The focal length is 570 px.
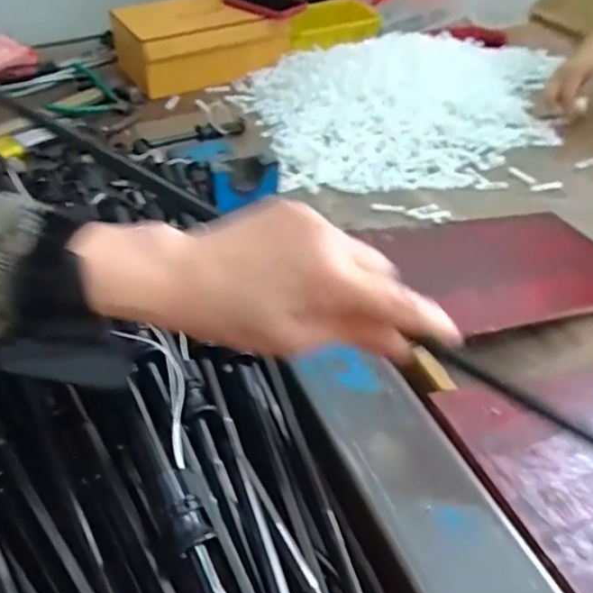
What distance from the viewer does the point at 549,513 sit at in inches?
15.11

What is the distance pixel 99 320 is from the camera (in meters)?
0.29

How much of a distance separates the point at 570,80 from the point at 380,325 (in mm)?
780

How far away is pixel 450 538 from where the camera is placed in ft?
1.16

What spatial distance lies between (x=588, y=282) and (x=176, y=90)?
73.0 centimetres

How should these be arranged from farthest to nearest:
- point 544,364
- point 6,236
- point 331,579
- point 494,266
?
point 494,266 → point 544,364 → point 331,579 → point 6,236

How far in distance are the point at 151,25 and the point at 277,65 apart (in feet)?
0.79

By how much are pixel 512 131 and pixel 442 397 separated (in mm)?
607

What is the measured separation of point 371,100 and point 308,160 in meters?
0.16

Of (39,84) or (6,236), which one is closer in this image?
(6,236)

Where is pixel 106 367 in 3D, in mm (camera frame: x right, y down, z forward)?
(-102, 38, 295)

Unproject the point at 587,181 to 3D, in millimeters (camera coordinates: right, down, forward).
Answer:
(400, -157, 845)

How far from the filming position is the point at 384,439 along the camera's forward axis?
402 millimetres

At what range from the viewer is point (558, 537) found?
372 millimetres

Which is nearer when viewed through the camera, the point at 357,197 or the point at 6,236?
the point at 6,236

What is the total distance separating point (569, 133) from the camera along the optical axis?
3.021 feet

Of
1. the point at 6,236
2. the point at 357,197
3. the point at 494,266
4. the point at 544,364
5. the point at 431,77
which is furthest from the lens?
the point at 431,77

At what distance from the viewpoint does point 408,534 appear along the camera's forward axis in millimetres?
355

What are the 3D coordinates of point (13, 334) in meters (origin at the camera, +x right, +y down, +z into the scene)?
(-0.142, 0.019, 0.272)

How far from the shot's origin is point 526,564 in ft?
1.12

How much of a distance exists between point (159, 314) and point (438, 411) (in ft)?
0.83

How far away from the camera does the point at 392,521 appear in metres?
0.36
